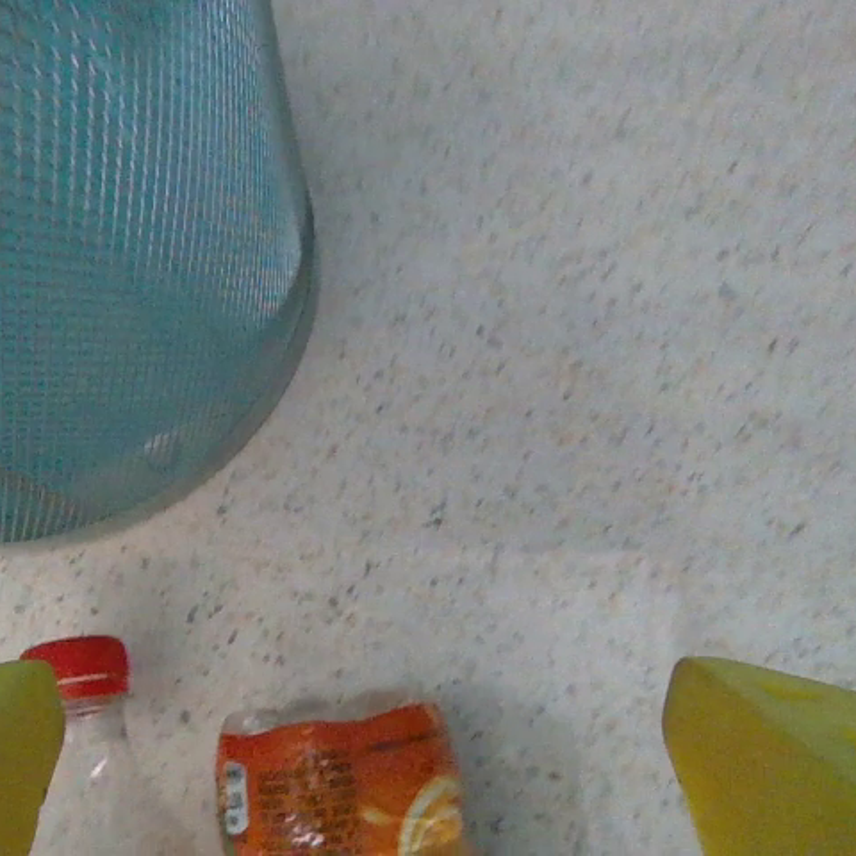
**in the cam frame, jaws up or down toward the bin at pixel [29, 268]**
up

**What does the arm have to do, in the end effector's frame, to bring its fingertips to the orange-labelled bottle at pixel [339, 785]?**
left by 0.4 centimetres, down by 6.4 centimetres, forward by 3.4 centimetres

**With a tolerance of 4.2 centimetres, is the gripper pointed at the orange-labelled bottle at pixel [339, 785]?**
no

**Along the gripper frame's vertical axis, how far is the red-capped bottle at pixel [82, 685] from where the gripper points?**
down by 7.3 centimetres

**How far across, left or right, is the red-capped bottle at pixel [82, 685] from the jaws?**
left by 7.5 centimetres

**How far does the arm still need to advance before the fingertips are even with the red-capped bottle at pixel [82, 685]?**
7.1 centimetres

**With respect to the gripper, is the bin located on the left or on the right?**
left

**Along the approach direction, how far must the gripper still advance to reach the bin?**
6.2 centimetres

